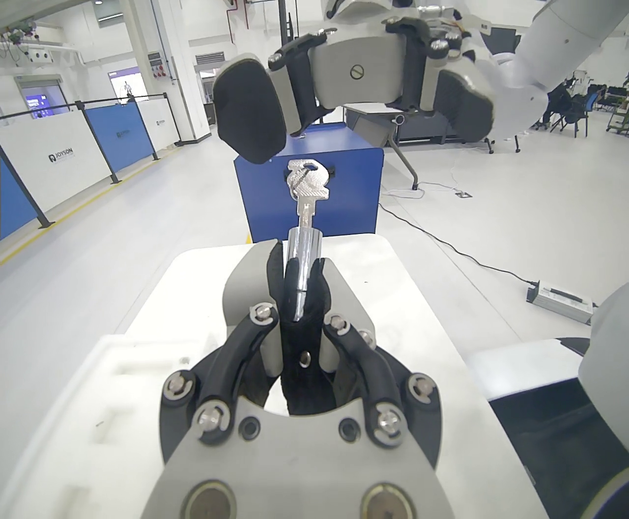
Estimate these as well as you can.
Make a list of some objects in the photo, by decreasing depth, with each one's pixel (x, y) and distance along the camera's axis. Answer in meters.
- white partition panel: [156, 114]; 4.549 m
- blue partition panel: [120, 129]; 3.694 m
- blue box: [351, 208]; 0.708 m
- white foam tray: [96, 454]; 0.257 m

